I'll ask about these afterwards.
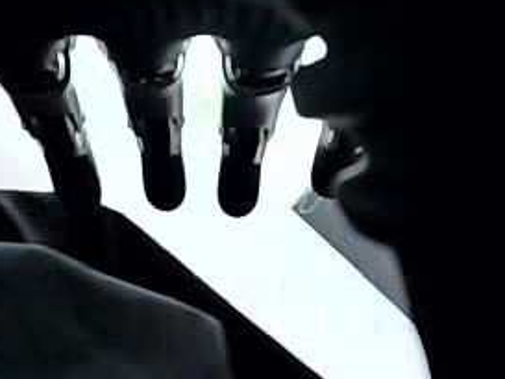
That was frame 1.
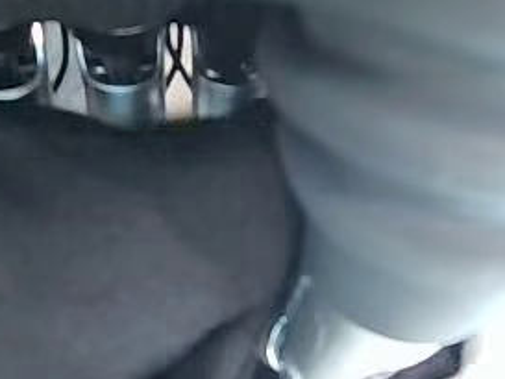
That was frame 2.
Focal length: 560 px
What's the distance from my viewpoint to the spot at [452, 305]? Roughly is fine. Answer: About 86mm.
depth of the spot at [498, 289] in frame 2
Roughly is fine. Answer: The depth is 82mm.
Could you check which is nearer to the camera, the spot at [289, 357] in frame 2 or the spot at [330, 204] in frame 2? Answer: The spot at [330, 204] in frame 2 is nearer the lens.
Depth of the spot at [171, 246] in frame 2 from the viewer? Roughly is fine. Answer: 81mm or so.
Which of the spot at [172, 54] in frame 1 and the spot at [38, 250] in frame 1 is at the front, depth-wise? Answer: Closer: the spot at [172, 54] in frame 1
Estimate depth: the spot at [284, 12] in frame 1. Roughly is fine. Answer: It's roughly 78mm from the lens.
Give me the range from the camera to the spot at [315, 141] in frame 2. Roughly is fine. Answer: Approximately 79mm.
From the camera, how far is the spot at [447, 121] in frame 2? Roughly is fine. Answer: I'd say 67mm.
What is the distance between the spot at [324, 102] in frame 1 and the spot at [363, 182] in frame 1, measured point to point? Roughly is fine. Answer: approx 11mm
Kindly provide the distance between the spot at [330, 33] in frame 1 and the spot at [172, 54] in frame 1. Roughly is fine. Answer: Around 36mm, point to point.
